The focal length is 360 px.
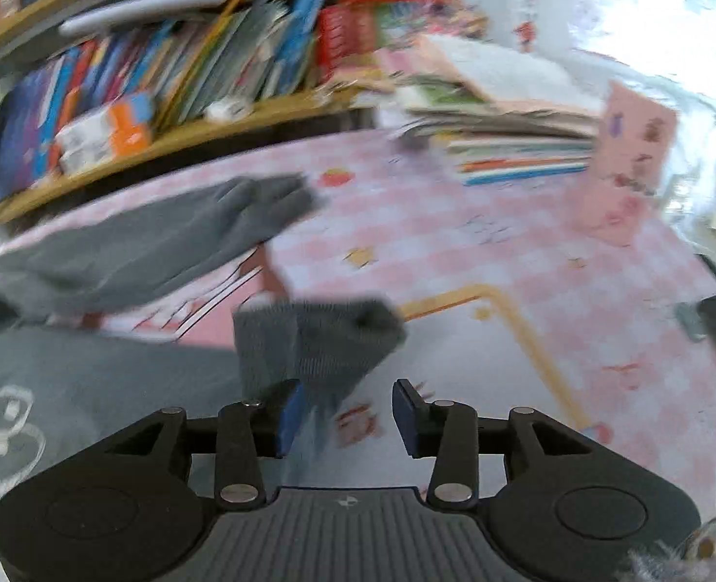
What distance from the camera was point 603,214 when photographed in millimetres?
300

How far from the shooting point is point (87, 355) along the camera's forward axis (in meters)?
0.228

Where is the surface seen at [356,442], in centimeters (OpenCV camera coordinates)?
(0.0, 8.8, 19.9)

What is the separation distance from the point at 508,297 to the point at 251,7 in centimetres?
49.8

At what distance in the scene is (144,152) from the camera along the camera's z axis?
421 mm

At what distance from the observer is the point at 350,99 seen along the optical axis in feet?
1.520

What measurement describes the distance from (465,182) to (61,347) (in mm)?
428

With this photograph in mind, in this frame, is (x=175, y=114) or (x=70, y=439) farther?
(x=175, y=114)

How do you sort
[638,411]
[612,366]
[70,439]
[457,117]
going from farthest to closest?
[457,117]
[612,366]
[638,411]
[70,439]

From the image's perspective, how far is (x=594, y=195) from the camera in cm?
30.0

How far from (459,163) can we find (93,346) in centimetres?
39.3

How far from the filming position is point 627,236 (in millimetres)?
299

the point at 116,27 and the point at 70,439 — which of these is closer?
the point at 70,439

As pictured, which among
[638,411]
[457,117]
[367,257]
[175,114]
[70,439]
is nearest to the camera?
[70,439]

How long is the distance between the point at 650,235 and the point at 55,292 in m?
0.641

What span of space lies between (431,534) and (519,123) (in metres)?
0.411

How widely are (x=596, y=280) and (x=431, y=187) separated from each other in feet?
0.639

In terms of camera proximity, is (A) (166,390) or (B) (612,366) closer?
(A) (166,390)

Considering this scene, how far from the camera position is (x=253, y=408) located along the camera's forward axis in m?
0.089

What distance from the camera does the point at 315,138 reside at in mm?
503

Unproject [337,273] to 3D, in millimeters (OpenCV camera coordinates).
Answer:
(-16, -14, 291)

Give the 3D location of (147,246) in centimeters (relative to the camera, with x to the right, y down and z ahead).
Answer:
(-19.8, -4.4, 30.3)

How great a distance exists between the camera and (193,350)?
0.218 m
